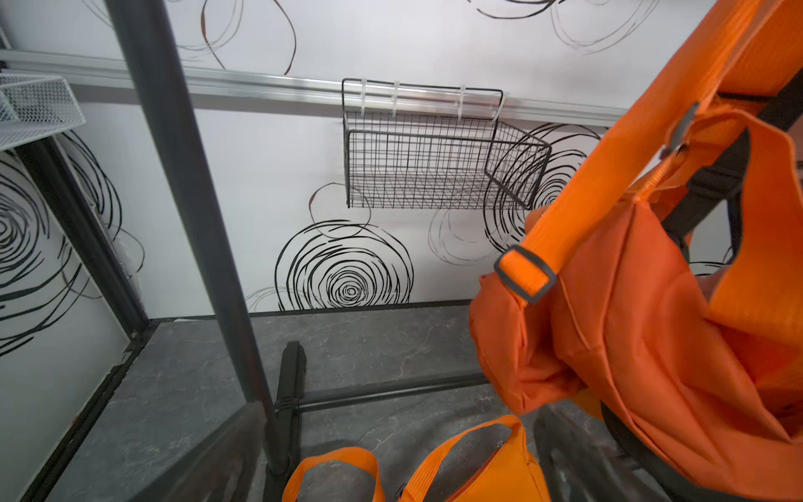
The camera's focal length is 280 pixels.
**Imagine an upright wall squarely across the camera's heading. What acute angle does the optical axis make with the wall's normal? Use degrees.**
33

